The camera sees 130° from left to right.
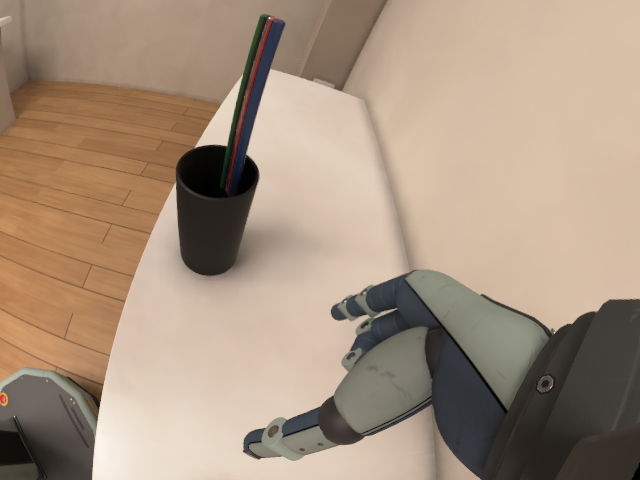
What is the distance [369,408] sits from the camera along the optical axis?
70mm

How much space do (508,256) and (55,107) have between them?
9.796ft

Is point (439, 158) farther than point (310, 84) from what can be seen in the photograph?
No

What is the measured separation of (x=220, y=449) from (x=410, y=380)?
24.0 cm

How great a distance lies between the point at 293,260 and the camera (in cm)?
36.6

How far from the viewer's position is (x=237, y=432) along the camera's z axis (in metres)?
0.219

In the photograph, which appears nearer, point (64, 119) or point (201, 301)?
point (201, 301)

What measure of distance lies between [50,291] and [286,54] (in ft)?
7.209

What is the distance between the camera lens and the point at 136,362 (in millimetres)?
220

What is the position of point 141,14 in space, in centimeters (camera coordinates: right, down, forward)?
(-142.9, -180.5, 141.1)

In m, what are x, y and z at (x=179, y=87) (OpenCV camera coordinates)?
(-1.231, -1.336, 2.005)

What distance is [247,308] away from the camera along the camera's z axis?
30.4 centimetres

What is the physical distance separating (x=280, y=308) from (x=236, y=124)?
20.6 centimetres

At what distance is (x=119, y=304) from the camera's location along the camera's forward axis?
1.007m

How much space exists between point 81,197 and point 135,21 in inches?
61.46

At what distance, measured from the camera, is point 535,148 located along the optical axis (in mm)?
237

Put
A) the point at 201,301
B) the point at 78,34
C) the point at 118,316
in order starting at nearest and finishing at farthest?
the point at 201,301
the point at 118,316
the point at 78,34

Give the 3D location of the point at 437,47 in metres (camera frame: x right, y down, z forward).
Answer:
(0.244, -0.400, 0.455)

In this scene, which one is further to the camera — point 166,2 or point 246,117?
point 166,2

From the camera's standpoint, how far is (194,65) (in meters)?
1.865

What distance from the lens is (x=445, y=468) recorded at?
0.236m

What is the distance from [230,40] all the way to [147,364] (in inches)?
91.14

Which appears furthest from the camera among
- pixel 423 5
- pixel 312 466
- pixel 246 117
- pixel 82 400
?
pixel 82 400
